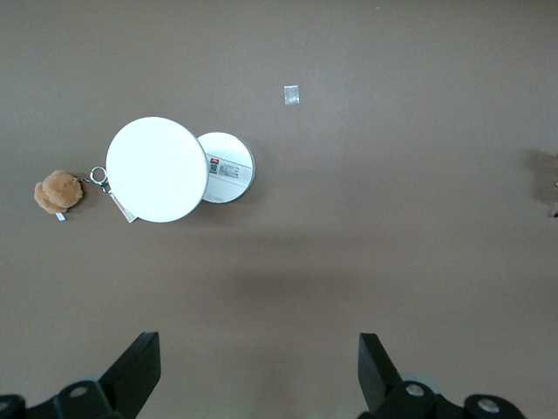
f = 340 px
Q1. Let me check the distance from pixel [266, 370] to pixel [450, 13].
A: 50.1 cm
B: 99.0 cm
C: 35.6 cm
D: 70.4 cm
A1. D

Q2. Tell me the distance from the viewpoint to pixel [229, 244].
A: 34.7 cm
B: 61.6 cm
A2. B

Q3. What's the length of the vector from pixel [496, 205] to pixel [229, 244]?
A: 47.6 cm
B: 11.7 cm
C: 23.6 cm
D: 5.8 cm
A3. A

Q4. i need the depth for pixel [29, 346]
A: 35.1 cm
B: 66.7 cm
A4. B

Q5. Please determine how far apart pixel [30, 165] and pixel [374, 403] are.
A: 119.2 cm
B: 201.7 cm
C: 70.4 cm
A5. C

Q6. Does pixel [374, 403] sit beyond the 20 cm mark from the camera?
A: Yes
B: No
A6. B

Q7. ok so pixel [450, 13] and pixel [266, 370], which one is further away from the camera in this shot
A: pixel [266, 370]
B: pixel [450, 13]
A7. A

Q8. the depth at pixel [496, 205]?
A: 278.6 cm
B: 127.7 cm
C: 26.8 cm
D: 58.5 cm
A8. D

